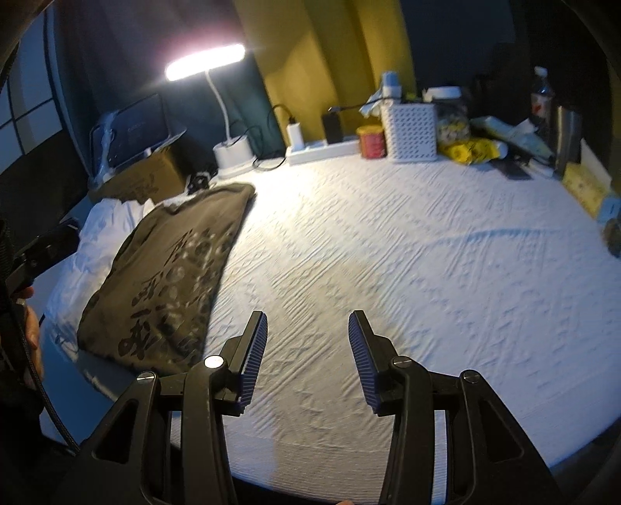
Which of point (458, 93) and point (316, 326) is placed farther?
point (458, 93)

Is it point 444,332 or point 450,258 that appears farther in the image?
point 450,258

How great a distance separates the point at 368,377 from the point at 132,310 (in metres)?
0.277

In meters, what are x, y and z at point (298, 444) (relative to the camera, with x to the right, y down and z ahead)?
(-0.006, 0.137, 0.132)

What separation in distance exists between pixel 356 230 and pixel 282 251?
0.094m

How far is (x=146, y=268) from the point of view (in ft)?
0.966

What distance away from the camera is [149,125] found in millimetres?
420

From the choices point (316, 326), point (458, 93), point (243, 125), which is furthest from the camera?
point (243, 125)

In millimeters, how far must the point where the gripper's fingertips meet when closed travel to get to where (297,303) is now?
99

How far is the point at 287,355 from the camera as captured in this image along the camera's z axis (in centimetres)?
18.9

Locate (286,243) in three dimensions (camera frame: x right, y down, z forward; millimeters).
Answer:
(-26, -12, 297)

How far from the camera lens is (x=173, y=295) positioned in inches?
9.12

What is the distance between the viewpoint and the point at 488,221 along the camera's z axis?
240mm

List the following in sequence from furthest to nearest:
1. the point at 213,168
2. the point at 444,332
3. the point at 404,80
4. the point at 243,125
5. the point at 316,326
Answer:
the point at 213,168 > the point at 243,125 > the point at 404,80 > the point at 316,326 > the point at 444,332

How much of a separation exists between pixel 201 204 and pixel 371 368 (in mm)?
404

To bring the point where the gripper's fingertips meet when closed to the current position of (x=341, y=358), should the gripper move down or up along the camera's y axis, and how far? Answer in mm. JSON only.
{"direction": "down", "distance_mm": 48}

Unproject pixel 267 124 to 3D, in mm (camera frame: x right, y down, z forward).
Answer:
(-96, -310, 512)

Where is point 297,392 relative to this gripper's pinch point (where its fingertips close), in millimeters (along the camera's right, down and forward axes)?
(-9, 72, 34)

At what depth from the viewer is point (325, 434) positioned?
0.442 ft

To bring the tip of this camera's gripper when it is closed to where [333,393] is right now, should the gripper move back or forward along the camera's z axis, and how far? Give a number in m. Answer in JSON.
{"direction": "forward", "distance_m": 0.028}

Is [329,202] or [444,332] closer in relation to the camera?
[444,332]

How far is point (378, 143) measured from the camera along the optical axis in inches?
16.47

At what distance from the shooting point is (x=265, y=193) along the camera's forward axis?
0.419m

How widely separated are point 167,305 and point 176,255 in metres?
0.084

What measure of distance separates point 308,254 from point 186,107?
0.504 meters

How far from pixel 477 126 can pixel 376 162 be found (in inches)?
9.28

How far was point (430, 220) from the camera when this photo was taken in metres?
0.270
